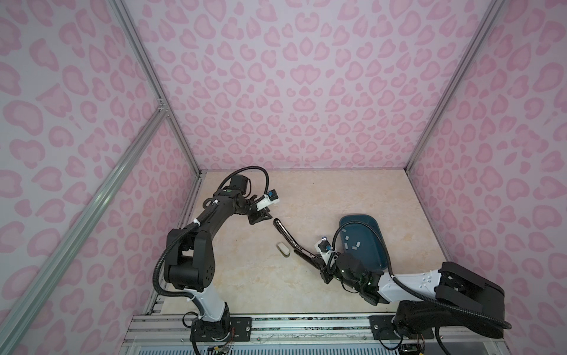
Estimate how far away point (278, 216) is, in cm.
104.6
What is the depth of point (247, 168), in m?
0.70
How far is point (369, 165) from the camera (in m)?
1.26
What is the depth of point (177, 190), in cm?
109.7
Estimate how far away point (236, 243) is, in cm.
96.0
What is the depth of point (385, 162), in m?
1.24
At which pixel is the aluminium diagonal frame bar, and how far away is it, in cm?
(146, 132), 81.5 cm
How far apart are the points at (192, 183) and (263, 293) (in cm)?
73.8
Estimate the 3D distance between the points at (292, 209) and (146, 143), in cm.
65.2
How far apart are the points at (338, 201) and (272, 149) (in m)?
0.43
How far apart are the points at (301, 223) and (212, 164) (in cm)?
61.5
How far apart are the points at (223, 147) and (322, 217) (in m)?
0.62
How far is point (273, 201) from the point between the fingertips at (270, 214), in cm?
11.1
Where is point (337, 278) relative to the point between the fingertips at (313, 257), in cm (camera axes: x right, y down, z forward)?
6.6, 3.4, -11.5
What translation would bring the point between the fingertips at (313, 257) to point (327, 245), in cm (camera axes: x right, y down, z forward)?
3.5, -7.5, -11.9
